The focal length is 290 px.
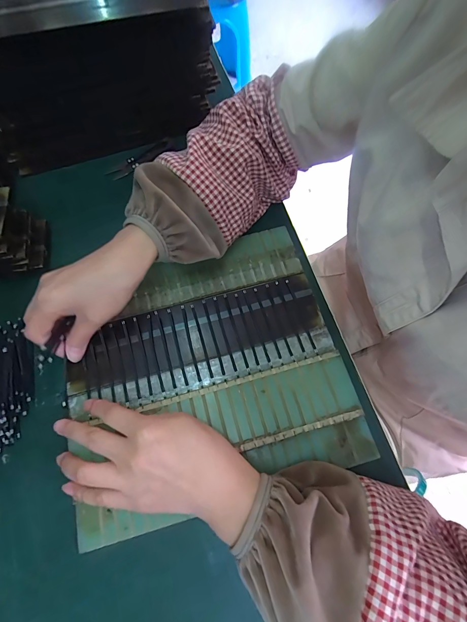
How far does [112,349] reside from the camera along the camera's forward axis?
0.302 m

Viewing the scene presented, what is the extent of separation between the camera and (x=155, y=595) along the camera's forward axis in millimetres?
236

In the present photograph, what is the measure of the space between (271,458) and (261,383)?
0.067 metres

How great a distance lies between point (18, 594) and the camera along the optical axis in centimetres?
23.5

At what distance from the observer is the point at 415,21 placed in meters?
0.193

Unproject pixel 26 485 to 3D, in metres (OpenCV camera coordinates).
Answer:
(-0.187, 0.157, 0.263)

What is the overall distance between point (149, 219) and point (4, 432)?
23.8 cm

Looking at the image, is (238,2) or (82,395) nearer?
(82,395)

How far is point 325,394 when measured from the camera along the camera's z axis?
0.279 m

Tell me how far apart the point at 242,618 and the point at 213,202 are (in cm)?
35.5

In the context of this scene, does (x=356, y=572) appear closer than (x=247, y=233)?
Yes

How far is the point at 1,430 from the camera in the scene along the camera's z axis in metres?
0.270

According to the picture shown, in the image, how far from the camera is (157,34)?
312 mm

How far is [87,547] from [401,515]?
0.247 m

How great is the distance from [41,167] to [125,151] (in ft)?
0.361

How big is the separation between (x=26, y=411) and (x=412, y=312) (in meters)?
0.360

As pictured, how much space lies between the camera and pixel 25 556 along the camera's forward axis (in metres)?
0.244

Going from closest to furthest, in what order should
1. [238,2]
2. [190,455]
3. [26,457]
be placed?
[190,455]
[26,457]
[238,2]

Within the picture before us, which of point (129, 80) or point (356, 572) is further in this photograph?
point (129, 80)

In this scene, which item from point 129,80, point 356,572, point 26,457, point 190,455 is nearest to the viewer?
point 356,572

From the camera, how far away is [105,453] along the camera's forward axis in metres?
0.237

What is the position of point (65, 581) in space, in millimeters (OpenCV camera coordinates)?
(-136, 218, 236)

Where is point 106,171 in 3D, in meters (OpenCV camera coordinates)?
(-0.169, -0.186, 0.390)
